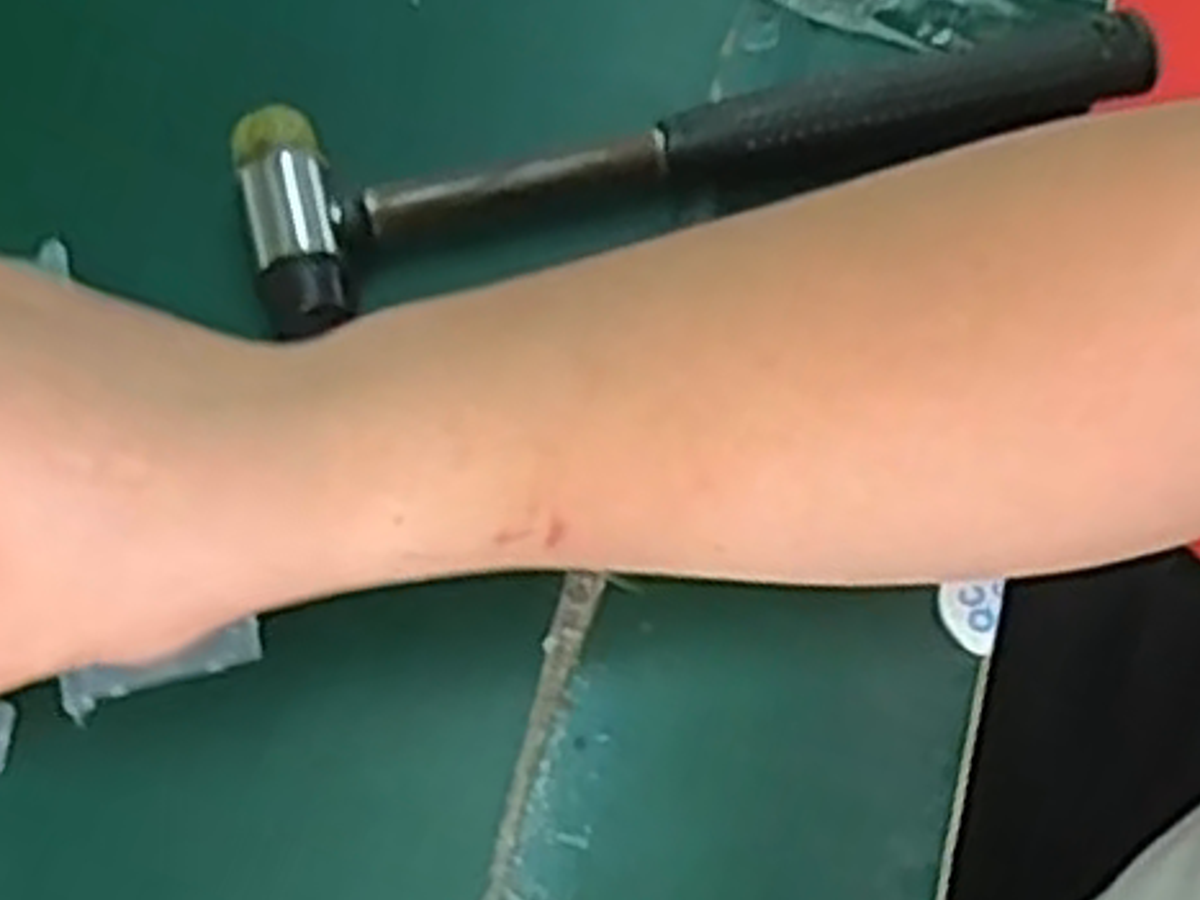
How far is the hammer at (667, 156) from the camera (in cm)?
39.5
